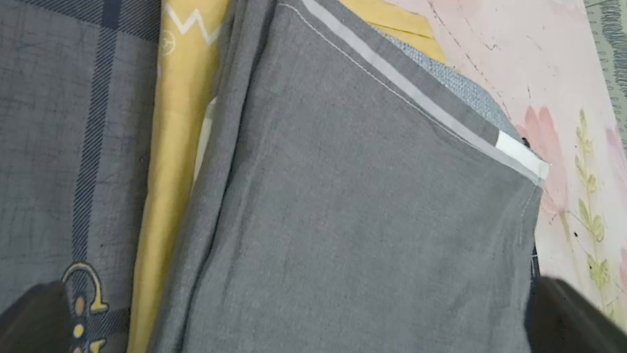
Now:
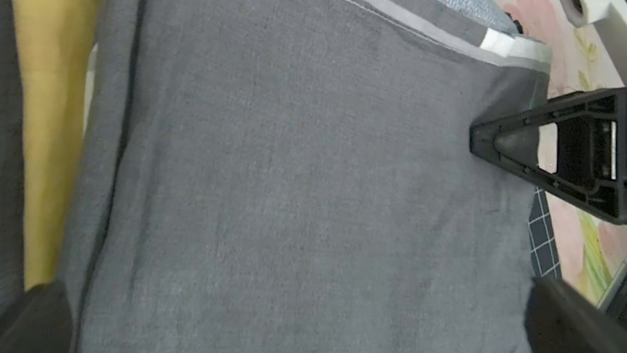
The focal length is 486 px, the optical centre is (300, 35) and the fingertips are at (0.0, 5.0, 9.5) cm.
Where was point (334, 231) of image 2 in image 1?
[370, 289]
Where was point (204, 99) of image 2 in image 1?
[287, 153]
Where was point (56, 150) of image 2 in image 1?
[177, 174]
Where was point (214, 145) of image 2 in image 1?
[288, 192]
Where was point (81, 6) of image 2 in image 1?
[205, 67]
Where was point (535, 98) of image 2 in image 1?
[536, 210]
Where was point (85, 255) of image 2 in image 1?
[197, 258]
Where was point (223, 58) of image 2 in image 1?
[301, 124]
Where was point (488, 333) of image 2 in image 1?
out of view
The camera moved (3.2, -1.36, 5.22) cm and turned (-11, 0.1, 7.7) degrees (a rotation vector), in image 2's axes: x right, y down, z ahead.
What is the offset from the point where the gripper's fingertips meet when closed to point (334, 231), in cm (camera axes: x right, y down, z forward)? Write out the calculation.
Same point in image 1: (370, 289)
Lens distortion: small, but non-square pixels can throw off triangulation
Estimated depth: about 20.0 cm
Right of the camera: about 1.4 cm
Down from the camera: about 7.6 cm
From the fingertips = (right, down, depth) - fingertips = (1.4, 7.6, 20.0) - (0.0, 5.0, 9.5) = (1.4, 2.6, 10.5) cm
Between the fingers? no
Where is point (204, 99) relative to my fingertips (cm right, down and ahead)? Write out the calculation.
Same point in image 1: (287, 153)
Lens distortion: small
With the camera's turn undone = (287, 153) rotated by (11, -0.1, -7.7) degrees = (296, 58)
Shift in x = 296 - 204 = 92 px
Pixels from centre = 296 - 300 = -4 px
Depth = (focal length * move right - pixels from centre * move ahead) / shift = (486 * 3.2 - (-4) * 5.22) / 92 = (1555.2 - (-20.88)) / 92 = 1576.08 / 92 = 17.1 cm
Right of the camera: about -3.4 cm
Down from the camera: about 2.1 cm
From the fingertips = (right, down, depth) - fingertips = (-3.4, 2.1, 17.1) - (0.0, 5.0, 9.5) = (-3.4, -2.9, 7.6) cm
Between the fingers? no
